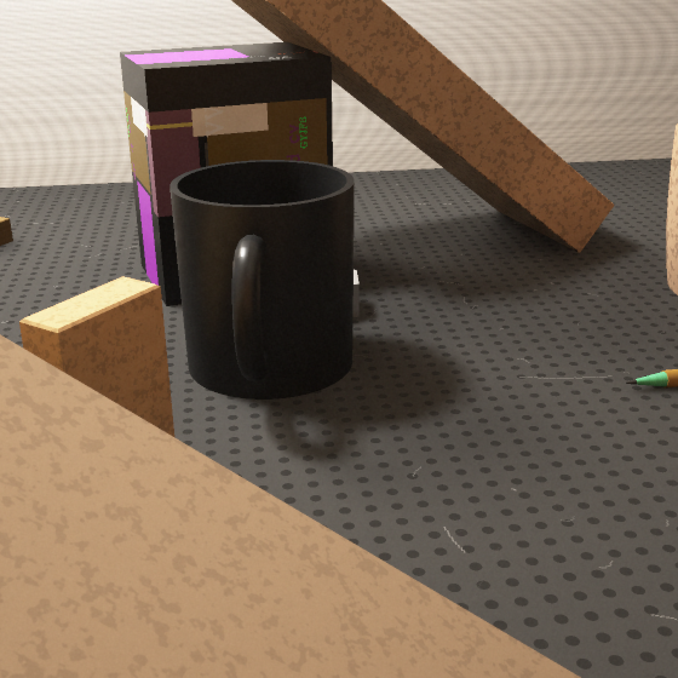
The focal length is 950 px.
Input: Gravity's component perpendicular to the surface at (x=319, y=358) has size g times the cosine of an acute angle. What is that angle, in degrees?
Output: Roughly 89°
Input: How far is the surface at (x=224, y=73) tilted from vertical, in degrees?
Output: Roughly 0°
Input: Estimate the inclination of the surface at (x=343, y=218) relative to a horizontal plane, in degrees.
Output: Roughly 89°
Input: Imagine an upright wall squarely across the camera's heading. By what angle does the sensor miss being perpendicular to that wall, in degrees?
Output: Roughly 66°
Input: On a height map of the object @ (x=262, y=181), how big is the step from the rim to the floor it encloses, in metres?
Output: Roughly 0.071 m
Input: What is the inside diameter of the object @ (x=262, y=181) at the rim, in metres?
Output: Roughly 0.067 m
